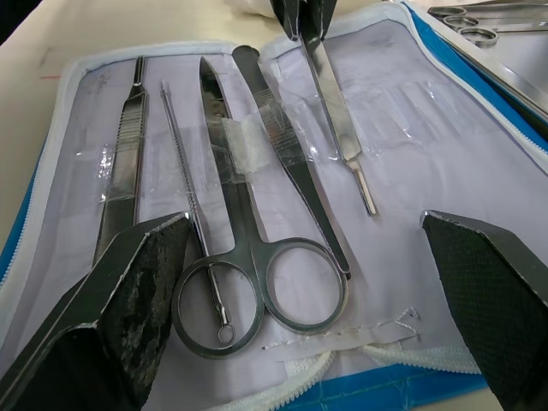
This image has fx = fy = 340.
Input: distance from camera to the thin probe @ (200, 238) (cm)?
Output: 10.2 centimeters.
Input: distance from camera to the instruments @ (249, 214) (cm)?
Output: 10.7 centimeters.
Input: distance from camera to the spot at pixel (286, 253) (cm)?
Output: 10.0 centimeters.
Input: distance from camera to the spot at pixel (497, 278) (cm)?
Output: 6.6 centimeters.
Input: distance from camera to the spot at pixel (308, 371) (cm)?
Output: 8.0 centimeters.
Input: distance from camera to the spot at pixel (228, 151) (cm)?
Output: 12.3 centimeters.
